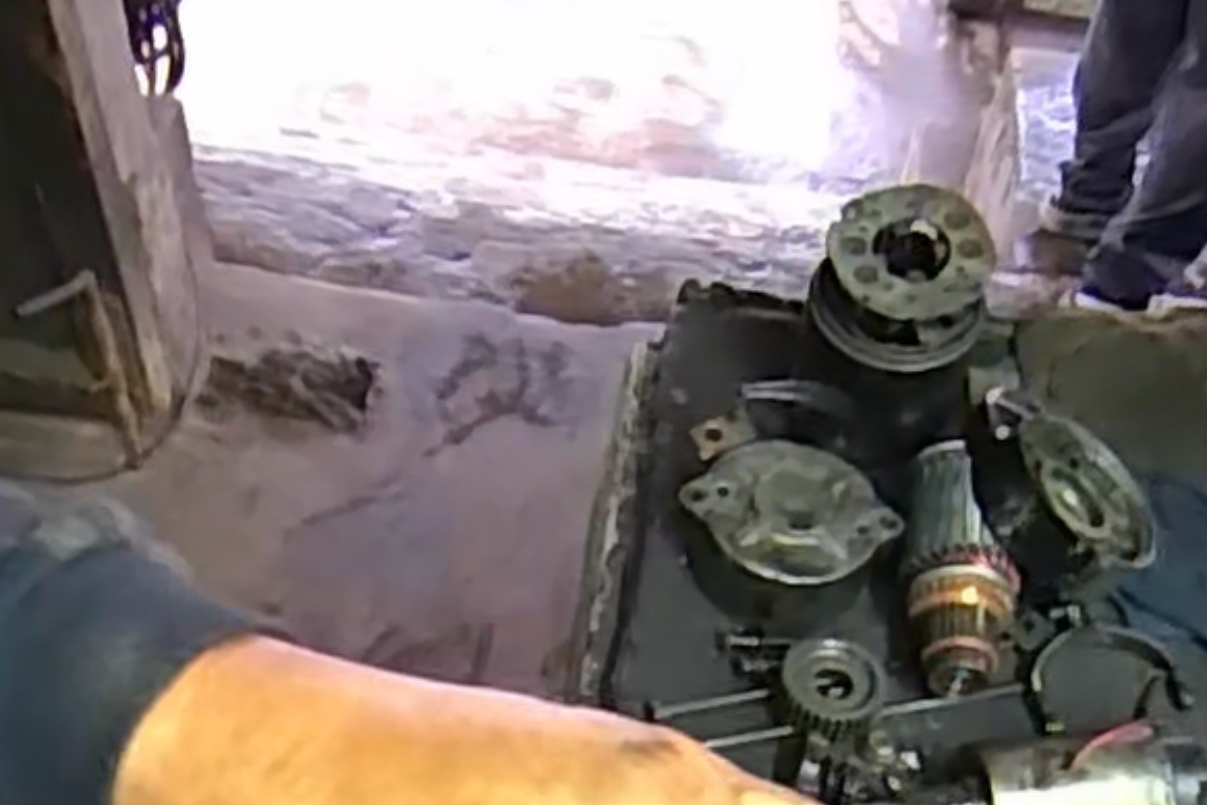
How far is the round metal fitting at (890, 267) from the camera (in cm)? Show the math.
Edges: (901, 184), (901, 375)
Actual size ≈ 8.5 cm
Size in pixels = 375 − 184 = 191 px
Focal length ≈ 1430 px
Depth = focal length × actual size / size in pixels = 1430 × 8.5 / 191 = 63.6 cm
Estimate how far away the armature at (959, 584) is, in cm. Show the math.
Edges: (924, 448), (984, 685)
Actual size ≈ 10.6 cm
Size in pixels = √((984 − 924)² + (685 − 448)²) = 244 px
Depth = focal length × actual size / size in pixels = 1430 × 10.6 / 244 = 62.1 cm
